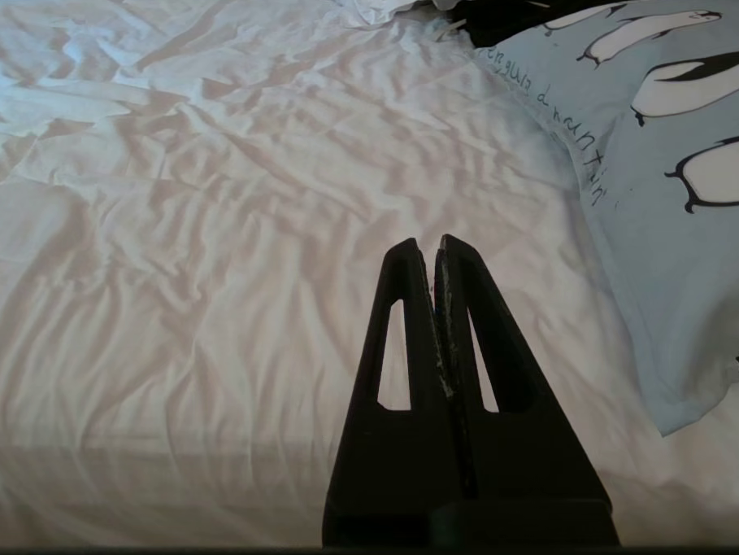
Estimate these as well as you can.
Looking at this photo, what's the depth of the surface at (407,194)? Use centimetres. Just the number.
57.6
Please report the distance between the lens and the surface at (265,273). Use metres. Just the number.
0.492
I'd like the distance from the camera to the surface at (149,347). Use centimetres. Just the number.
44.3
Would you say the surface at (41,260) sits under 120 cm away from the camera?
Yep.
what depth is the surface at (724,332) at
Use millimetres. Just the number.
342
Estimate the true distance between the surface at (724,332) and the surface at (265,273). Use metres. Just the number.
0.371
